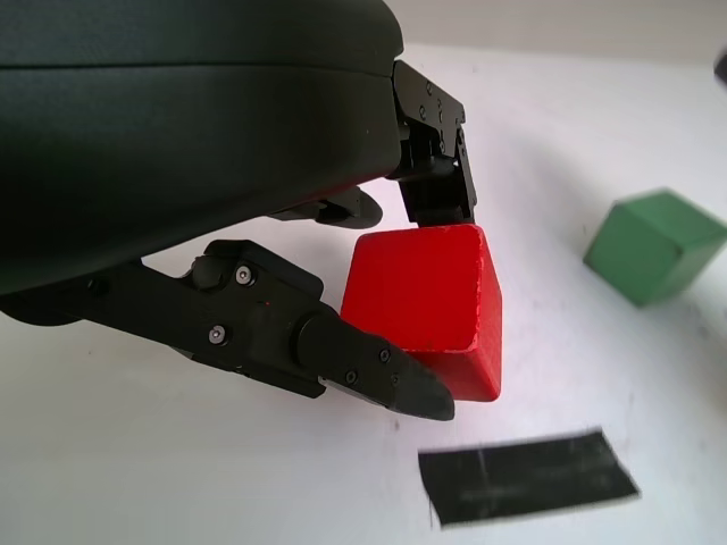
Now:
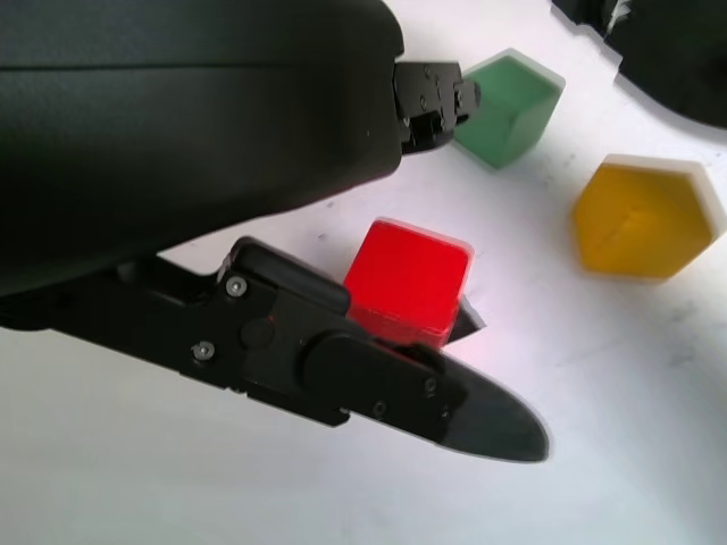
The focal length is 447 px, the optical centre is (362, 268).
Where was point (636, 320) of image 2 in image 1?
out of view
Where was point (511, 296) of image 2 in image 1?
[673, 437]
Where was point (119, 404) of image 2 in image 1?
[170, 473]
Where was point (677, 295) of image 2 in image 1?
out of view
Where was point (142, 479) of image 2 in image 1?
out of view
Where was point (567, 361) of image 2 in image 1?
out of view
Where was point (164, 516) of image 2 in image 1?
out of view
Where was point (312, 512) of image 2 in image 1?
out of view
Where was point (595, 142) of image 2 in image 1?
out of view
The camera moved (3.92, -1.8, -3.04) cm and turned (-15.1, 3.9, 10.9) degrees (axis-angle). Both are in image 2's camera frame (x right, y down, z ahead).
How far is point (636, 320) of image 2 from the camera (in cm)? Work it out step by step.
Same point in image 1: out of view, so can't triangulate
Estimated depth ≈ 20.5 cm
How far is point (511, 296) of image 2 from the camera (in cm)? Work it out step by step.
Same point in image 1: (673, 437)
Lens distortion: small
Without the rotation = (673, 437) rotated by (15.1, -3.9, -10.9) degrees = (631, 256)
Shift in x = 631 - 511 = 120 px
Pixels from centre = 631 - 362 = 269 px
Depth = (focal length × move right - pixels from centre × move ahead) / shift = (447 × 3.92 - 269 × (-3.04)) / 120 = (1752.24 - (-817.76)) / 120 = 2570 / 120 = 21.4 cm
